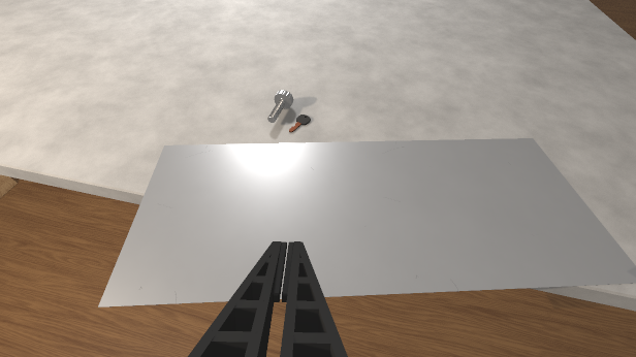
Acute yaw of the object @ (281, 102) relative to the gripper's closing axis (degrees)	73
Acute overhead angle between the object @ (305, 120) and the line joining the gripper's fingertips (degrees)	55
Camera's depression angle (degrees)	53
